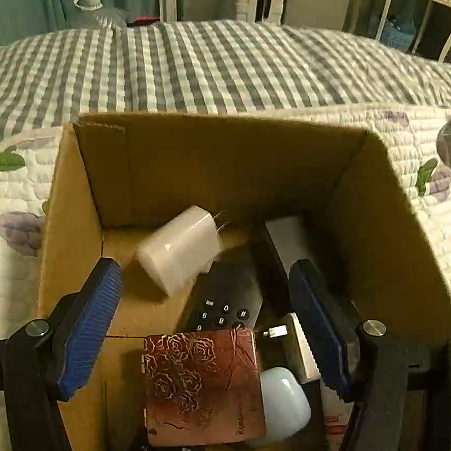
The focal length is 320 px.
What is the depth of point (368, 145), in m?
0.19
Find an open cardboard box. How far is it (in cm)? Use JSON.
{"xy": [216, 127], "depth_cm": 17.7}
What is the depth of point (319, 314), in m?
0.08
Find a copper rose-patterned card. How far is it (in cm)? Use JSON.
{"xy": [200, 385], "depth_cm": 15.6}
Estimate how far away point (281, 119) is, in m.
0.18
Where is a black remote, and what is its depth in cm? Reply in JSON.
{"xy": [227, 301], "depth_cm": 20.3}
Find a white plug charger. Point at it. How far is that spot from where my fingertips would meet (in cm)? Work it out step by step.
Where the fingertips would meet: at (201, 265), depth ≈ 13.1 cm
White plug charger: at (178, 248), depth ≈ 20.4 cm
Forward = object depth - fingertip depth = 20.4 - 13.1 = 7.3 cm
Right of the fingertips ≈ -1.5 cm
Down from the fingertips ≈ 0.8 cm
Distance = sqrt(forward^2 + right^2 + down^2) = sqrt(7.3^2 + (-1.5)^2 + 0.8^2) = 7.5 cm
